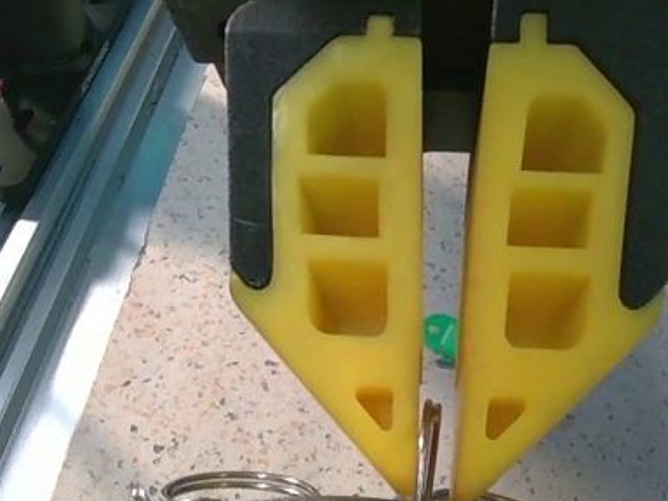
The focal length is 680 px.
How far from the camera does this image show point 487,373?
8.9cm

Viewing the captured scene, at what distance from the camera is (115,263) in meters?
0.326

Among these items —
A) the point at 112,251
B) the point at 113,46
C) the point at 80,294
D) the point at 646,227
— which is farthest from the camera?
the point at 113,46

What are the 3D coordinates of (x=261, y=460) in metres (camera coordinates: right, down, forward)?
(-0.028, 0.082, 0.266)

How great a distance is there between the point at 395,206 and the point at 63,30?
12.28 inches

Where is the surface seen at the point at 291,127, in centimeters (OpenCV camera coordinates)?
(-0.5, -1.6, 9.4)

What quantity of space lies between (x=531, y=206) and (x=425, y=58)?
4.3 cm

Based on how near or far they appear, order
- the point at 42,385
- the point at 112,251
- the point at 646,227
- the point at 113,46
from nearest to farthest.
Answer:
the point at 646,227 < the point at 42,385 < the point at 112,251 < the point at 113,46

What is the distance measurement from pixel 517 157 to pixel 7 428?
0.245m

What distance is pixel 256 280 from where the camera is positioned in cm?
9.3

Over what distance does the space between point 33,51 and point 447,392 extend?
0.255 meters

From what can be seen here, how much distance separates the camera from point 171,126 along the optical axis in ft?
1.289

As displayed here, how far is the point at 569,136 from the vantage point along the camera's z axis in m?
0.094

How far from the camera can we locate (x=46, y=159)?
1.137ft

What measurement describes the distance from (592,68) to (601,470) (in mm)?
245

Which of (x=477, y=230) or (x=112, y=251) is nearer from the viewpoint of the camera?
(x=477, y=230)

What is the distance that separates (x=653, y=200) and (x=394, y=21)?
4.2 cm

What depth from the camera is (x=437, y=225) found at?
36.2cm

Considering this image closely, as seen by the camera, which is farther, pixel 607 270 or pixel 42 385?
pixel 42 385

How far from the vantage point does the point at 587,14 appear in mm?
89

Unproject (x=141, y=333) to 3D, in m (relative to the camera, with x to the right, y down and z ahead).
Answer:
(-0.080, 0.035, 0.294)

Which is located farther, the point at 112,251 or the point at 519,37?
the point at 112,251

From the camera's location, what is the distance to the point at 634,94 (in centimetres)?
8.8
